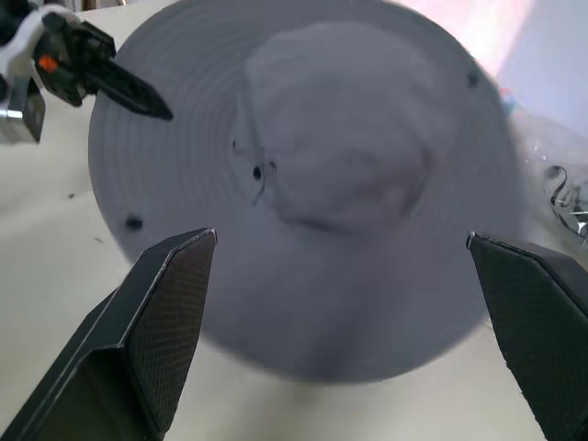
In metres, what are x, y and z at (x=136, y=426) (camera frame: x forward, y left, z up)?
(0.063, 0.027, -0.037)

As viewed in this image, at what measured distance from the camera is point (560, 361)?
66mm

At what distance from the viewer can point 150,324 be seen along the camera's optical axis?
0.064 metres

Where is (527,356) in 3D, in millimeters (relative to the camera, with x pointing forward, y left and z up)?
(75, -50, -29)

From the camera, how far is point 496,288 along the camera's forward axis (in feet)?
0.291

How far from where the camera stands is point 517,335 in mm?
79

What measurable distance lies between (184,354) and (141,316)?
0.87 inches

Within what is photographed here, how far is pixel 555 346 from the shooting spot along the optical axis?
67 millimetres

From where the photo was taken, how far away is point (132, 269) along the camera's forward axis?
0.244 ft

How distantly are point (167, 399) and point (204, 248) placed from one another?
0.119 ft

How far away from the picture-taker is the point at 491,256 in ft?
0.300

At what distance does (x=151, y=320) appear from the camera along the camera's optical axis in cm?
6.4

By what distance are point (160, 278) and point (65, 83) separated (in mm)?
217

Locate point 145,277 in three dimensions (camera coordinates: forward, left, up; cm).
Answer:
(6.9, 2.7, -1.1)

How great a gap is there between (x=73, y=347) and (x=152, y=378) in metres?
0.014

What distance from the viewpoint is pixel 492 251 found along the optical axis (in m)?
0.091
